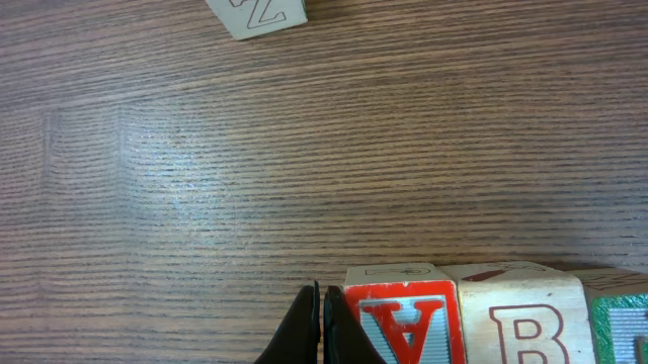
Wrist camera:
distance from camera to pixel [166, 191] (cm): 13.2
measured distance pixel [308, 210] to pixel [166, 191] (cm): 5.8
pixel [385, 186] distance from viewpoint (cm): 11.9
pixel [104, 304] depth from viewpoint (cm): 13.1
pixel [524, 95] distance from pixel [335, 181] (cm): 7.4
